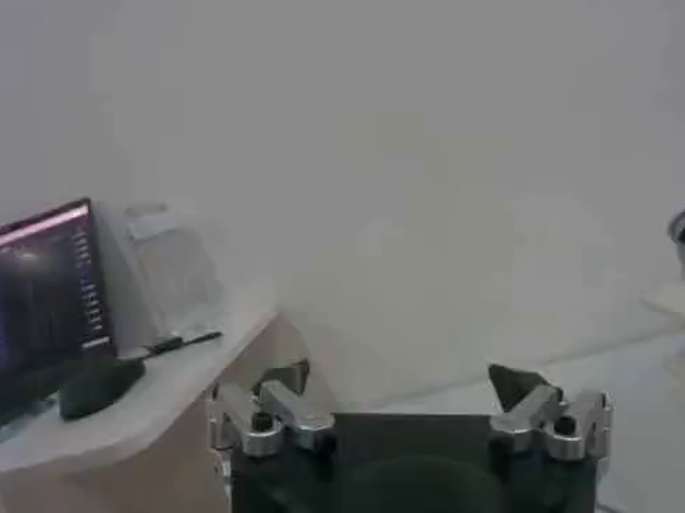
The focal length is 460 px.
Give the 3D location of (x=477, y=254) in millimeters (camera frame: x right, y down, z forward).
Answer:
(195, -3, 649)

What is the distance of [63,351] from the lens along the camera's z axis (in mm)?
766

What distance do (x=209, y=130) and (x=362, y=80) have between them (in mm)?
236

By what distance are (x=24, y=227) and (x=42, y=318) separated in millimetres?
153

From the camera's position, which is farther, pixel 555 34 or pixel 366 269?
pixel 366 269

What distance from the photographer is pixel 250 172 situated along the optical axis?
2.270ft

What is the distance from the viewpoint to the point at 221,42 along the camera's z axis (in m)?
0.657

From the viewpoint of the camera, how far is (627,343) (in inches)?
24.76

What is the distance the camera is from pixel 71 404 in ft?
1.645

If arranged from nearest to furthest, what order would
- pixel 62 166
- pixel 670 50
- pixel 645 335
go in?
pixel 670 50
pixel 645 335
pixel 62 166

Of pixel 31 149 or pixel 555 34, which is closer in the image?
pixel 555 34

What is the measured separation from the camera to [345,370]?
0.738 metres

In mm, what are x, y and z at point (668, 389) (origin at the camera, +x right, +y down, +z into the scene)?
(383, 157, 508)

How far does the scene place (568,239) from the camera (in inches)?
24.29

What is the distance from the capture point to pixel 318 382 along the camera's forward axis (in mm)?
754

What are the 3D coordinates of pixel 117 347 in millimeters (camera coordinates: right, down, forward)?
(-378, 155, 808)

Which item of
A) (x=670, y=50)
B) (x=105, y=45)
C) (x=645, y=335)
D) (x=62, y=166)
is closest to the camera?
(x=670, y=50)

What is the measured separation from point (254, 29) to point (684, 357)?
63.0 cm

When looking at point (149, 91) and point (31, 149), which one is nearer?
point (149, 91)

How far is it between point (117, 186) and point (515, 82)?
609mm

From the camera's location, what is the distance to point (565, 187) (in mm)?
602

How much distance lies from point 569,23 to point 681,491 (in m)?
0.532

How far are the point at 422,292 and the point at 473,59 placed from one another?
32.9 centimetres
